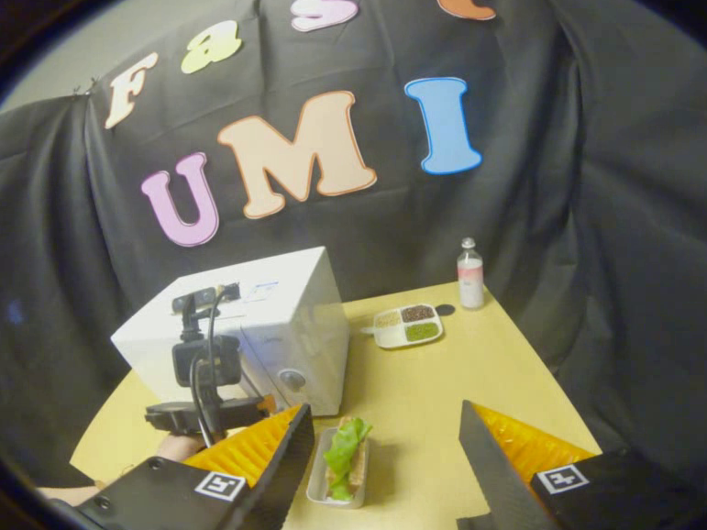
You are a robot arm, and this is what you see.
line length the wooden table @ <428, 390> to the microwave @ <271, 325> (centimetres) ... 31.0
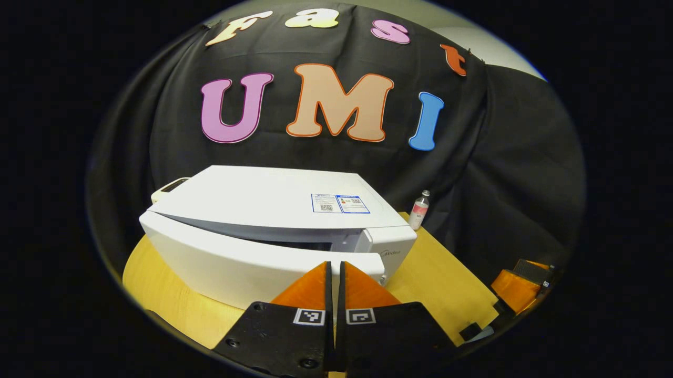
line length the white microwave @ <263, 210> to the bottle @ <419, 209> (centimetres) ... 51.7
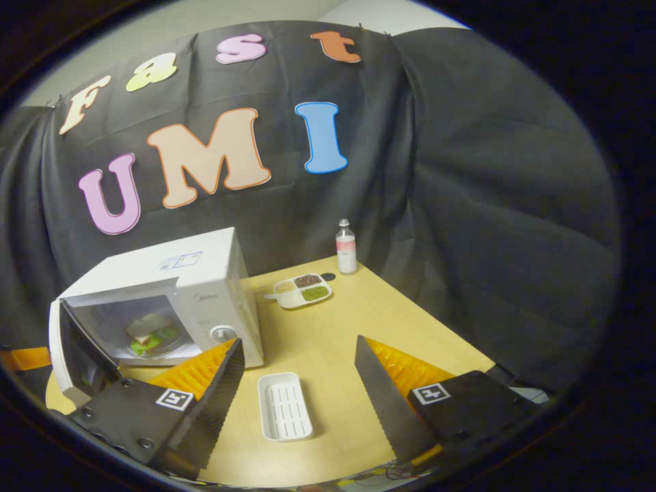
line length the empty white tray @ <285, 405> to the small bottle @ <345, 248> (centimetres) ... 50.4
